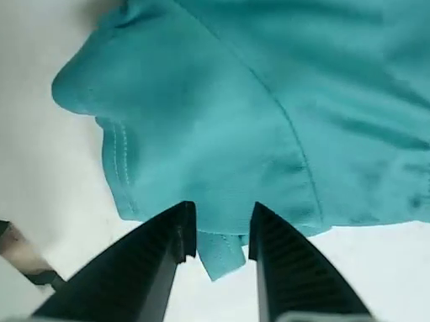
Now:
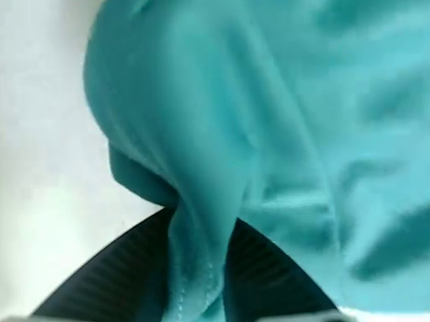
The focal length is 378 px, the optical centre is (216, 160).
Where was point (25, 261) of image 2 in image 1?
[65, 207]
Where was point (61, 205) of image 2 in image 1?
[89, 164]
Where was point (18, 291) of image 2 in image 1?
[61, 229]
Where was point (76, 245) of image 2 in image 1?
[101, 193]
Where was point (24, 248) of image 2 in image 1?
[64, 196]
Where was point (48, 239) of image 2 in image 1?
[81, 189]
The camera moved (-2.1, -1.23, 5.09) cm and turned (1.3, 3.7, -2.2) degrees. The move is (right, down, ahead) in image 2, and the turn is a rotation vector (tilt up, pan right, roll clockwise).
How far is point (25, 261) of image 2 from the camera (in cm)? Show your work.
In image 1: (65, 207)
Lens distortion: small
With the camera's turn undone = (65, 207) rotated by (-1.3, -3.7, 2.2) degrees = (33, 211)
Shift in y = 211 - 261 = -50 px
Pixels from centre = 211 - 160 = 51 px
Depth = (focal length · move down - pixels from centre · move ahead) / shift = (378 · (-1.23) - 51 · 5.09) / (-50) = (-464.94 - 259.59) / (-50) = -724.53 / (-50) = 14.5 cm
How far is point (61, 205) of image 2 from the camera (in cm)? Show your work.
In image 1: (89, 164)
Lens distortion: small
With the camera's turn undone = (89, 164) rotated by (-1.3, -3.7, 2.2) degrees = (61, 167)
Shift in y = 167 - 205 = -38 px
Pixels from centre = 167 - 160 = 7 px
Depth = (focal length · move down - pixels from centre · move ahead) / shift = (378 · (-1.23) - 7 · 5.09) / (-38) = (-464.94 - 35.63) / (-38) = -500.57 / (-38) = 13.2 cm
